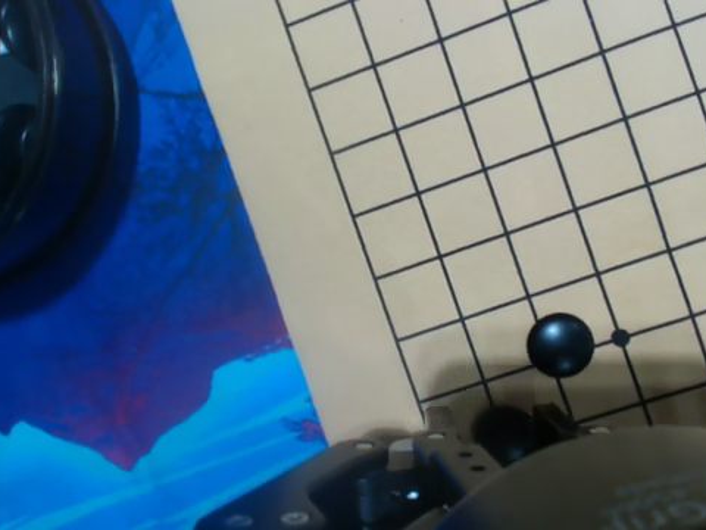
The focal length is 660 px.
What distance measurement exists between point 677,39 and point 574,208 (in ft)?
0.205

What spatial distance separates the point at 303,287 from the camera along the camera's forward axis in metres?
0.232

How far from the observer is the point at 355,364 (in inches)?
9.11

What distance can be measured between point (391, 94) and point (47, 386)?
161mm

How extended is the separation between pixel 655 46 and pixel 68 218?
0.653 ft

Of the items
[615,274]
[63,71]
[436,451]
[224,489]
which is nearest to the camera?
[436,451]

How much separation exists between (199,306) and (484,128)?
4.59 inches

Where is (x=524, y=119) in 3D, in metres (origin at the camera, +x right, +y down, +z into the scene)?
(0.057, -0.048, 0.219)

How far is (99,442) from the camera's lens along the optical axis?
0.245 metres

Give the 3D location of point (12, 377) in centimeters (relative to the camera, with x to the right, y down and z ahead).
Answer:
(-12.3, 4.1, 24.8)

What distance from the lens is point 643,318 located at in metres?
0.218

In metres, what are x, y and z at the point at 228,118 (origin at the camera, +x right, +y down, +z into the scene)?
(-0.043, -0.051, 0.233)

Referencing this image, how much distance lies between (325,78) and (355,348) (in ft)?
0.305

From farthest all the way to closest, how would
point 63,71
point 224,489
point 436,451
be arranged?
1. point 224,489
2. point 63,71
3. point 436,451

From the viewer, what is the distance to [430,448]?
139 mm

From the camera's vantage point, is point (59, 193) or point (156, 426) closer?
point (59, 193)

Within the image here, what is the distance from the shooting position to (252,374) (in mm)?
236

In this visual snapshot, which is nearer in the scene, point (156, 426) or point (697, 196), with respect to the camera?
point (697, 196)

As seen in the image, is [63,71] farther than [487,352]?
No

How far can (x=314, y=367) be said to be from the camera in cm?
23.3

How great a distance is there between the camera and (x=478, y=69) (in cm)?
22.0

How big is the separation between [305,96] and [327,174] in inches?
1.08

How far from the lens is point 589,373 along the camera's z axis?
0.725ft
